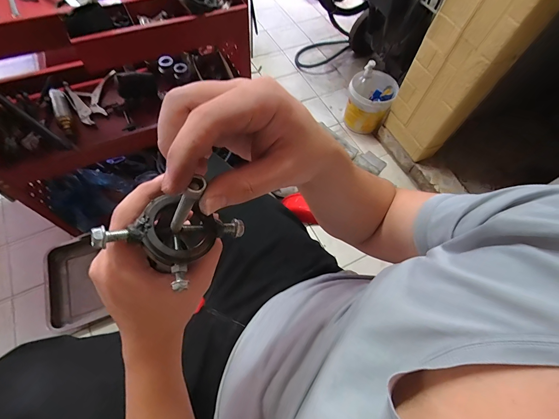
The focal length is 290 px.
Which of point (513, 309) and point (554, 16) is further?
point (554, 16)

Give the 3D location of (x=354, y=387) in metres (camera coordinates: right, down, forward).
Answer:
(0.052, 0.124, 0.200)

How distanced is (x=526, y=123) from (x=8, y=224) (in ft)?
6.31

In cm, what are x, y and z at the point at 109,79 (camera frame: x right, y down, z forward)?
(-48.1, -36.7, 81.2)

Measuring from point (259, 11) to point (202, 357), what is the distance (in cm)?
156.5

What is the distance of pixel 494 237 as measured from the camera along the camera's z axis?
8.69 inches

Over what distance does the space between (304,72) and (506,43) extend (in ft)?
2.92

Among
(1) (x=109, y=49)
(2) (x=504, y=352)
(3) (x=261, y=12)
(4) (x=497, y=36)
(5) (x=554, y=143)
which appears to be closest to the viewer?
(2) (x=504, y=352)

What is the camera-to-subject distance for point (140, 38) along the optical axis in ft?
2.66

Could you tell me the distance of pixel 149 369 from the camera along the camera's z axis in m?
0.22

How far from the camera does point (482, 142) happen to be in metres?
1.13

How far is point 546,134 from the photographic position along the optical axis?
1.16 metres

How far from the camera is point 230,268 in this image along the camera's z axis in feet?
1.51

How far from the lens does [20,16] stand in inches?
20.26

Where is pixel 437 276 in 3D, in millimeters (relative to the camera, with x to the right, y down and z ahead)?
(125, 53, 227)

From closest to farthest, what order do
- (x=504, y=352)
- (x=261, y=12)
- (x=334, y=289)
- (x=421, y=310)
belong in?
(x=504, y=352) → (x=421, y=310) → (x=334, y=289) → (x=261, y=12)

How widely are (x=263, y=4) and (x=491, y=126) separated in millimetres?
1176

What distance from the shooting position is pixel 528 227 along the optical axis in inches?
7.88

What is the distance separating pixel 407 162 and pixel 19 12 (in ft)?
3.92

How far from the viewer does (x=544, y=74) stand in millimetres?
928

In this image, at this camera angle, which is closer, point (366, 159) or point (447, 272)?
point (447, 272)

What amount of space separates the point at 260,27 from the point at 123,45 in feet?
2.82

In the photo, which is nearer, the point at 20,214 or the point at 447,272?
the point at 447,272
